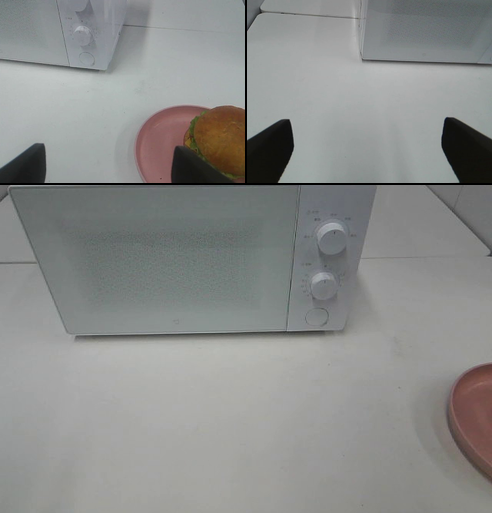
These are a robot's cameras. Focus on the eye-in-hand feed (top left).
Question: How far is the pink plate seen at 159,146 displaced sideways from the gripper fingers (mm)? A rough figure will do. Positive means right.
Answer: 90

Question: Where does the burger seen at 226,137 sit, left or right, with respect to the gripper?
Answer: right

